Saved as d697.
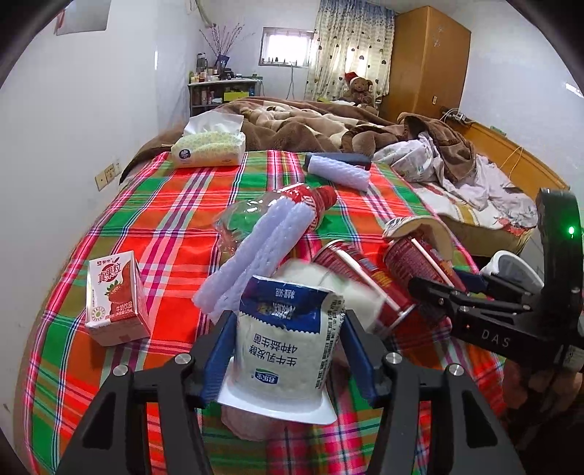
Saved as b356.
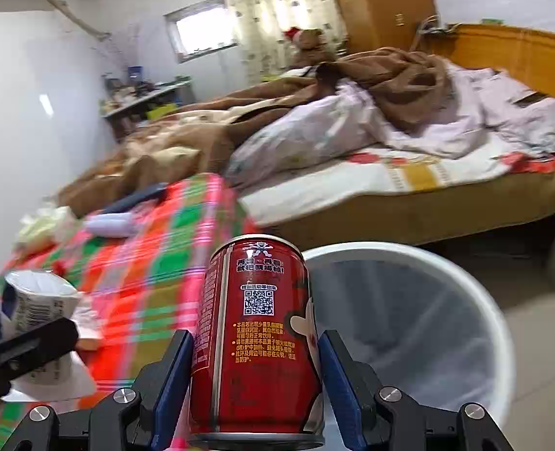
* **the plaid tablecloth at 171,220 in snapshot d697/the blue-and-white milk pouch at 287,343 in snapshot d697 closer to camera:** The blue-and-white milk pouch
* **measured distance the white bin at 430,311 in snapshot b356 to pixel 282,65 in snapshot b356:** 102.1 in
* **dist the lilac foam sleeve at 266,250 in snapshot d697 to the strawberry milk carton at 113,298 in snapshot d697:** 5.0 in
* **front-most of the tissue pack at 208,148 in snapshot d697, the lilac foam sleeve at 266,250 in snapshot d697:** The lilac foam sleeve
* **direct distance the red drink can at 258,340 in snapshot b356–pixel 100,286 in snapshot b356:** 12.9 in
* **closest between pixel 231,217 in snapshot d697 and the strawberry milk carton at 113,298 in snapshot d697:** The strawberry milk carton at 113,298 in snapshot d697
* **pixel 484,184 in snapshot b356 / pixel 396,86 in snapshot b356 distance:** 16.6 in
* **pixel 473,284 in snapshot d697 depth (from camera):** 6.2 in
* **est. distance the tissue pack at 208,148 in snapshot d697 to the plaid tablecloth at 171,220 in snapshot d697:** 7.0 in
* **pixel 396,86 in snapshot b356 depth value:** 32.3 in
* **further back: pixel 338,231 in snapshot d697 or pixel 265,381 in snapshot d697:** Pixel 338,231 in snapshot d697
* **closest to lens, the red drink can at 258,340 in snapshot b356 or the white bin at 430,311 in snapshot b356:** The red drink can
